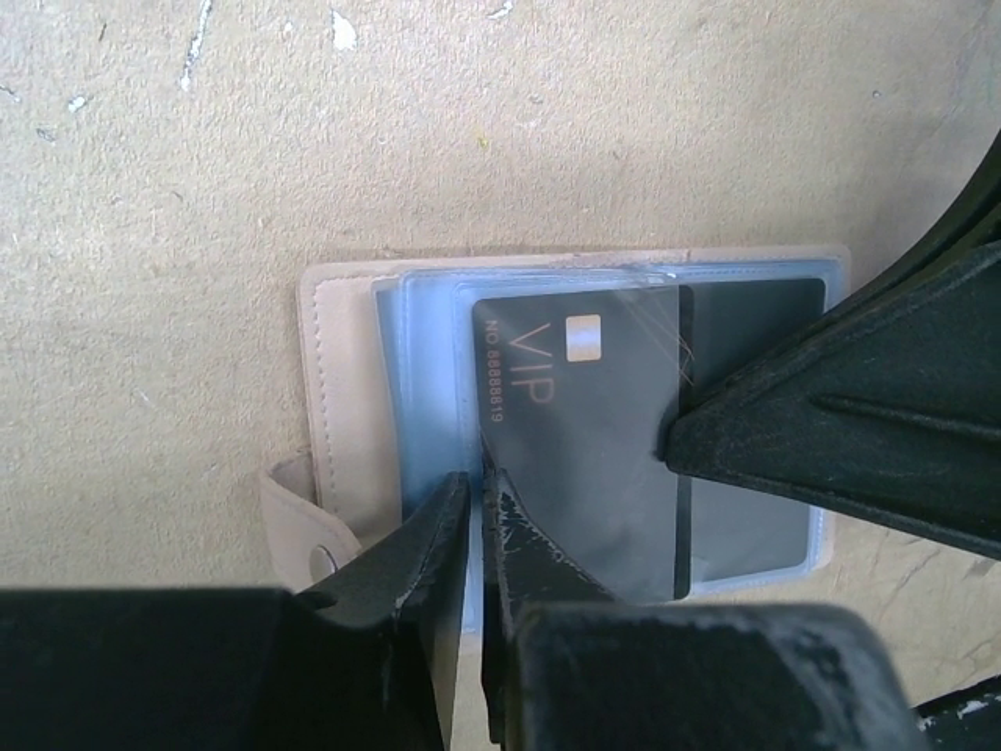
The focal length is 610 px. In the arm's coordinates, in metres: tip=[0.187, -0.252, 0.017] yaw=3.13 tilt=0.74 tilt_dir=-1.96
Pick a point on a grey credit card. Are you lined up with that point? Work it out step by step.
Grey credit card: at (579, 368)
Going straight down, the gripper lands at: (465, 473)
Offset right in the picture ≈ 0.026 m
Offset up in the picture ≈ 0.028 m
Picture right, in the arm's axes = (cos(yaw), sin(yaw)) = (cos(3.13), sin(3.13)) = (-1.000, 0.012)
Picture up, in the arm's axes = (-sin(yaw), cos(yaw)) = (-0.012, -1.000)
Move = offset right · picture right + offset up · picture up = 0.026 · (-1.000, 0.012) + 0.028 · (-0.012, -1.000) = (-0.026, -0.028) m
Target = tip + move = (0.187, -0.252) + (-0.026, -0.028) = (0.161, -0.280) m
Length of the move = √((-0.026)² + (-0.028)²) = 0.038 m
Lined up (within 0.02 m)? 0.038 ≥ 0.02, so no
